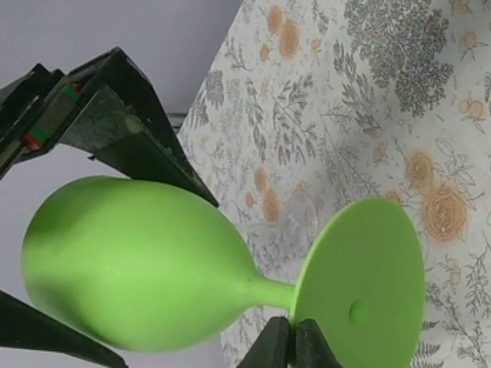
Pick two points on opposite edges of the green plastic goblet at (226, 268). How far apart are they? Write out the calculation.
Physical size ≈ 17.0 cm
Endpoints: (28, 229), (422, 307)
Apparent size = √((422 - 28)² + (307 - 229)²) = 402 px
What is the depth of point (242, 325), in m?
0.717
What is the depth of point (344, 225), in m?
0.162
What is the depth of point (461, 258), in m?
0.388
